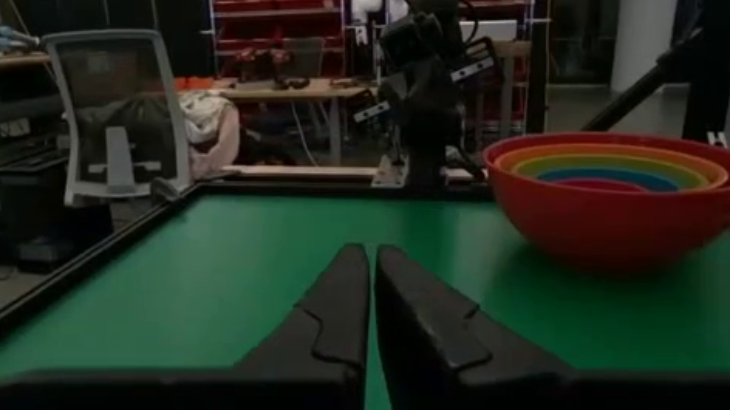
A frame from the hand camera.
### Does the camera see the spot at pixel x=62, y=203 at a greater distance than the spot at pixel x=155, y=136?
yep

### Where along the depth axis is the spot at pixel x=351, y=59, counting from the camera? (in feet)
roughly 11.6 feet

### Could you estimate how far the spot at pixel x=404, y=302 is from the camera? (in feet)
roughly 0.3 feet

